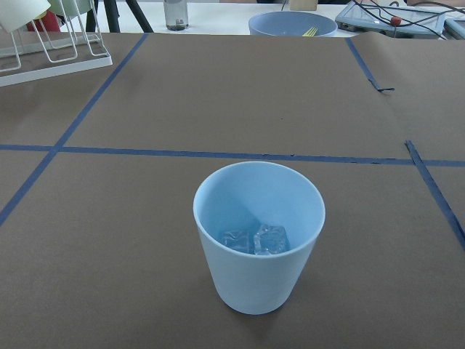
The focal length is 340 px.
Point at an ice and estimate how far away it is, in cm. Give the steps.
Position in the image: (270, 239)
Endpoints: (253, 239), (287, 239)
Span in pixels = 287 - 253 = 34 px
Physical span ≈ 2.4 cm
Depth = focal length * physical span / span in pixels = 340 * 2.4 / 34 = 24.0 cm
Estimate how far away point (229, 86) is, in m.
0.504
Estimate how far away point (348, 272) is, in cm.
26.1
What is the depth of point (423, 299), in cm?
24.3
